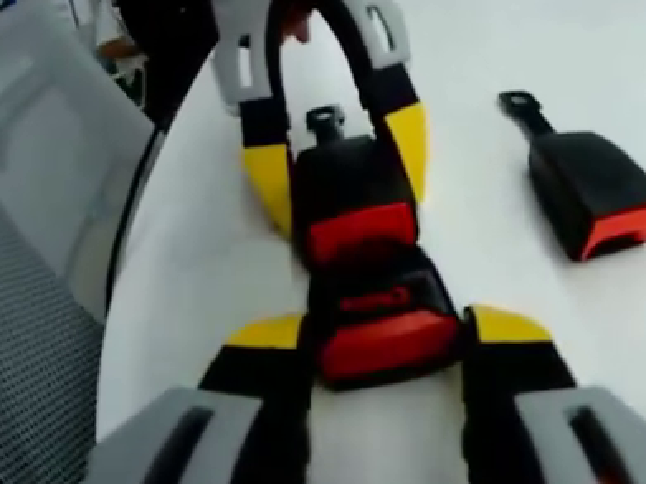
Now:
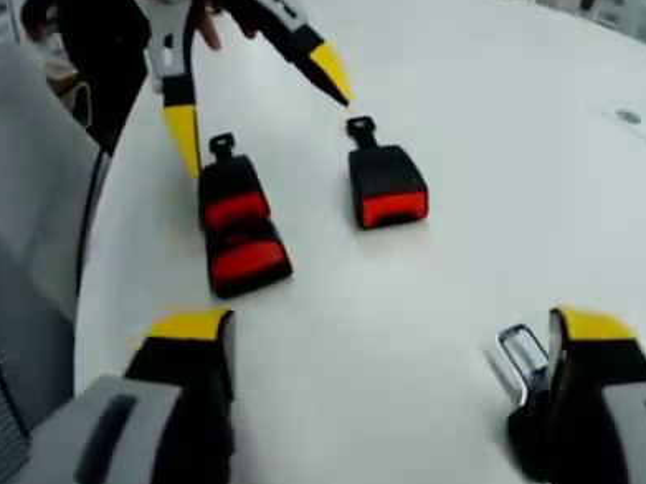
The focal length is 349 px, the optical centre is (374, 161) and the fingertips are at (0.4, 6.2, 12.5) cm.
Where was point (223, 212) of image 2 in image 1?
[341, 233]
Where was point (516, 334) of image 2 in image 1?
out of view
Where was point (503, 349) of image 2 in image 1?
out of view
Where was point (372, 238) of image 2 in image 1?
[587, 270]
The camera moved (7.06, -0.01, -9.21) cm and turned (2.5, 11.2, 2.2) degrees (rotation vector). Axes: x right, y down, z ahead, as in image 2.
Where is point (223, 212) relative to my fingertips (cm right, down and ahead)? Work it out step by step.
Same point in image 1: (341, 233)
Lens distortion: too large to triangulate
Depth by eye ≈ 21.8 cm
Right of the camera ≈ -10.2 cm
Down from the camera ≈ 3.4 cm
Offset = (right, down, depth) − fingertips = (-10.2, 3.4, 21.8) − (0.4, 6.2, 12.5) = (-10.6, -2.8, 9.3) cm
Would closing now pinch that exact spot? no
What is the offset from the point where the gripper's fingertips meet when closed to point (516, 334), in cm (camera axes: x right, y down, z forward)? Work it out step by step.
Same point in image 1: out of view, so can't triangulate
Depth by eye ≈ 16.3 cm
Right of the camera ≈ 7.7 cm
Down from the camera ≈ 9.5 cm
Offset = (right, down, depth) − fingertips = (7.7, 9.5, 16.3) − (0.4, 6.2, 12.5) = (7.3, 3.3, 3.8) cm
Would closing now pinch that exact spot? no
